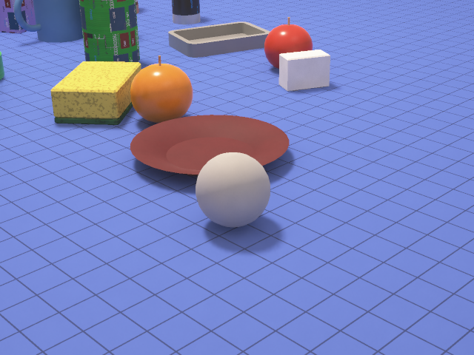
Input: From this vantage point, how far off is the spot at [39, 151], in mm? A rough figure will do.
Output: About 693 millimetres
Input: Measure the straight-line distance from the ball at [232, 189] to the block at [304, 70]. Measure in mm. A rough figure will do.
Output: About 363 millimetres
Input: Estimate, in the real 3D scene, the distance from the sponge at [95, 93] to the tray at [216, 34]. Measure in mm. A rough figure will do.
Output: About 383 millimetres
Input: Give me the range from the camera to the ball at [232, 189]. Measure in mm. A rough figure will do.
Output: About 516 millimetres
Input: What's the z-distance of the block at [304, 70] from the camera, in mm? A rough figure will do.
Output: About 844 millimetres
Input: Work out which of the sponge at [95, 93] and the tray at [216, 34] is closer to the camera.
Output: The sponge
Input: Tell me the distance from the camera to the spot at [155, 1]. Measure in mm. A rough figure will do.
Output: About 1358 millimetres
